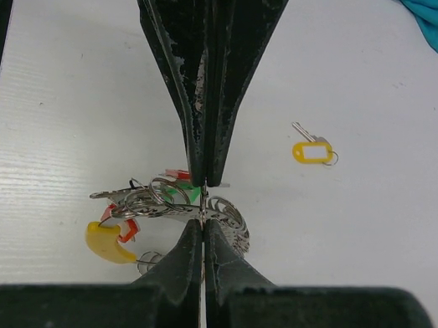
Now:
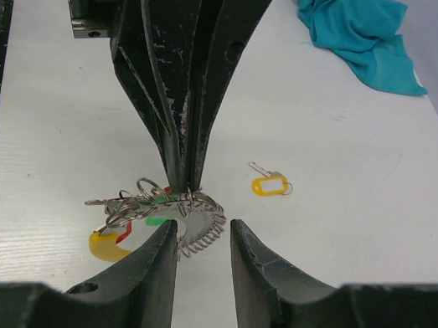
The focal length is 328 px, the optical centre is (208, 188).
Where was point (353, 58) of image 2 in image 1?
[426, 15]
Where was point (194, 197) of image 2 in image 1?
moved
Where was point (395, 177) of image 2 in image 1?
out of view
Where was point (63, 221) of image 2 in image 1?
[77, 163]
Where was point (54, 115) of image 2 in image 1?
[75, 35]
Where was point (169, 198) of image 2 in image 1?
moved
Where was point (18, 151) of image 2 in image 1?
[30, 73]
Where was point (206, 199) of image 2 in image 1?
moved
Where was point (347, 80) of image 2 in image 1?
[413, 41]
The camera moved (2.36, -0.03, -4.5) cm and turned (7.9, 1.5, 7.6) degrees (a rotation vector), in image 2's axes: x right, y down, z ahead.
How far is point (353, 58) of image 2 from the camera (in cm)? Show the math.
In image 1: (426, 15)
Lens distortion: small
With the camera's turn undone = (426, 15) rotated by (-7.9, -1.5, -7.6) degrees = (381, 47)
Disparity in x = 381 - 353 = 28 px
Pixels from centre = 381 - 208 = 173 px
Depth = (focal length * move right - pixels from centre * move ahead) / disparity = (328 * 2.36 - 173 * (-4.5)) / 28 = (774.08 - (-778.5)) / 28 = 1552.58 / 28 = 55.4 cm
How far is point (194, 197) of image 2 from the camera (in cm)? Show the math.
In image 1: it moved, so can't triangulate
Estimated depth: about 17.8 cm
